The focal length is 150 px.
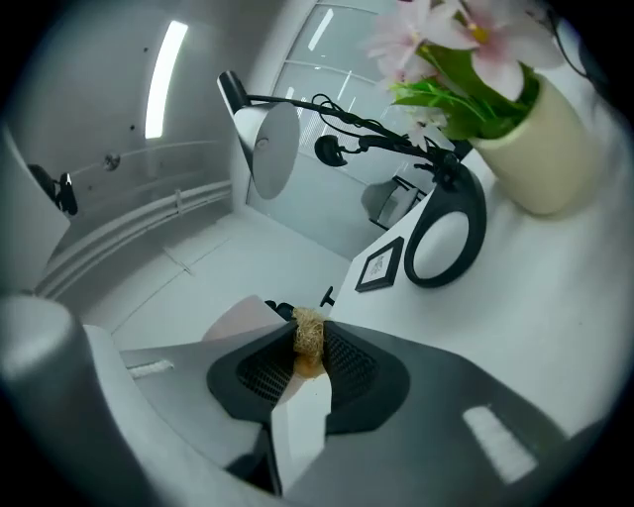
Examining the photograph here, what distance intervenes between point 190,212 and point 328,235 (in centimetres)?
223.6

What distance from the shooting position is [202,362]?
0.040m

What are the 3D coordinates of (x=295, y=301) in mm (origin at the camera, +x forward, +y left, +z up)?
(1640, 218, -611)

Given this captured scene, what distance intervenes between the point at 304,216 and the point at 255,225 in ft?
2.600

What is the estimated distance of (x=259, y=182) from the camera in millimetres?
193

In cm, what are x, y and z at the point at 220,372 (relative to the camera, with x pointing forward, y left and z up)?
(3.9, 3.4, -4.5)

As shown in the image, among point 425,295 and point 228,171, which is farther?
point 228,171

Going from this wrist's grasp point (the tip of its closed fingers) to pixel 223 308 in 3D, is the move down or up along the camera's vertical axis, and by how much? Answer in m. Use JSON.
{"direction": "down", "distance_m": 0.554}

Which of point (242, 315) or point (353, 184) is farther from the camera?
point (353, 184)

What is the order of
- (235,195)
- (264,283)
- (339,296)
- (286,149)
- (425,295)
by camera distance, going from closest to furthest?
(425,295) → (286,149) → (339,296) → (264,283) → (235,195)

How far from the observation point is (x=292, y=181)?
6.389 ft

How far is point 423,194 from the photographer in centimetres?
116.4

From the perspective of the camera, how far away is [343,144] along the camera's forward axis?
5.008ft

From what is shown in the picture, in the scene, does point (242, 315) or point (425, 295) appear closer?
point (242, 315)

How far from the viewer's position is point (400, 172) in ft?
4.801

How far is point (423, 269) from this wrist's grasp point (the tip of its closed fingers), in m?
0.193

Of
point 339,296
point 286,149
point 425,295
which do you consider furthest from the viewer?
point 339,296

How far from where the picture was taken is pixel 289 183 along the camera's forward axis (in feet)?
6.472

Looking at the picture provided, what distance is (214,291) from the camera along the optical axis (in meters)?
1.384

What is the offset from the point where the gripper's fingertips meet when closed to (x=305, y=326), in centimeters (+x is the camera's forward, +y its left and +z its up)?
(-0.7, 0.0, -0.3)

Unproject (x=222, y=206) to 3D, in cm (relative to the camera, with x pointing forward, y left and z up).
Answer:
(228.5, 158.1, 70.8)

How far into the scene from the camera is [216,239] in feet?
6.025

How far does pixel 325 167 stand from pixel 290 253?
122.8cm

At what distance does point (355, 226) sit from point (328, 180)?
70.0cm

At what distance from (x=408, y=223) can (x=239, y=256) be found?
188.3 centimetres

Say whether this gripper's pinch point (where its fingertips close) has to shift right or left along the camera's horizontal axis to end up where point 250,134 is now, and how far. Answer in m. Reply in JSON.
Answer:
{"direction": "left", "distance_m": 0.074}

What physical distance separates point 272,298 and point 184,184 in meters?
2.261
